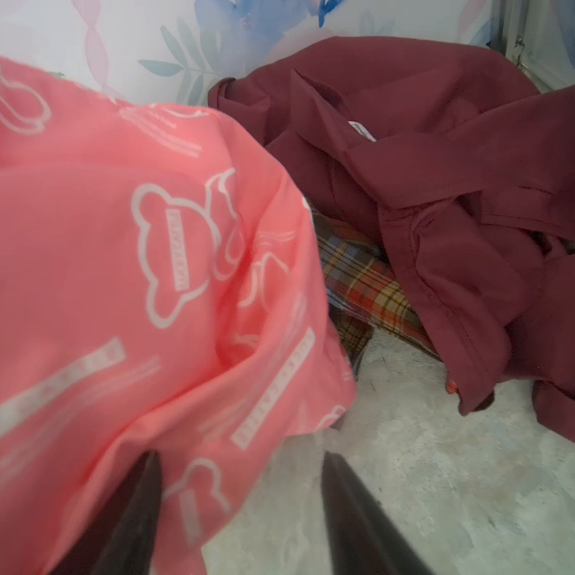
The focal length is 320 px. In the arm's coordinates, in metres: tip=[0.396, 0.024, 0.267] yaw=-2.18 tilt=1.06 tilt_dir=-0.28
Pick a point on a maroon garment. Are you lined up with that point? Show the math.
Maroon garment: at (553, 308)
Going straight down, the gripper lands at: (248, 471)
Offset right in the picture ~ 0.140 m
Offset up in the picture ~ 0.088 m
Picture right, in the arm's axes = (cos(yaw), sin(yaw)) = (cos(-2.18), sin(-2.18)) = (-0.572, -0.820)
Picture up, in the arm's axes = (-sin(yaw), cos(yaw)) = (0.820, -0.572)
Move = offset right * picture right + offset up * picture up = 0.140 * (-0.572, -0.820) + 0.088 * (0.820, -0.572) = (-0.008, -0.165) m
New position = tip + move = (0.396, 0.024) + (-0.008, -0.165) = (0.388, -0.141) m
Length of the move = sqrt((-0.008)**2 + (-0.165)**2) = 0.165 m
Lined up (within 0.02 m)? 0.165 >= 0.02, so no
